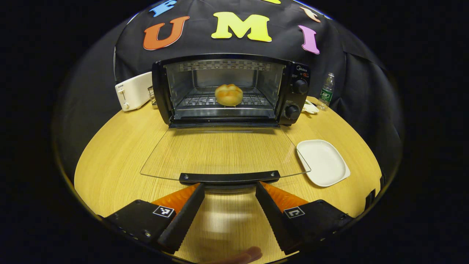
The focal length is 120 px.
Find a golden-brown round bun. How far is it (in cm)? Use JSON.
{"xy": [228, 92], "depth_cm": 24.6}
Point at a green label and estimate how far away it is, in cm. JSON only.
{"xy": [326, 94], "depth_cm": 36.4}
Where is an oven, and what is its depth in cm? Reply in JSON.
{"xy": [271, 79], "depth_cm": 26.1}
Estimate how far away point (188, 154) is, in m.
0.219
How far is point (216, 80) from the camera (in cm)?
40.1
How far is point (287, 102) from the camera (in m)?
0.233
